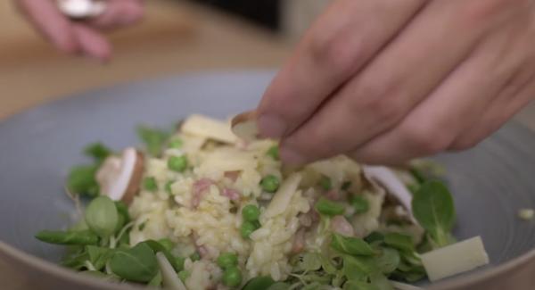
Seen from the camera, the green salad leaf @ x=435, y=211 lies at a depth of 48.4 centimeters.
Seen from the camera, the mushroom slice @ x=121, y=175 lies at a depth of 51.5 centimeters.
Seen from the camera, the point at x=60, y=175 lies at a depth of 54.7 centimeters.
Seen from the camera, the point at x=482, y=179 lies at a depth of 52.8 centimeters.
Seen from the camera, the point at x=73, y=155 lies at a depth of 56.5 centimeters.
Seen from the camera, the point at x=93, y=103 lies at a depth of 59.1 centimeters.
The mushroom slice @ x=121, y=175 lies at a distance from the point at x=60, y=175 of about 4.7 centimeters.
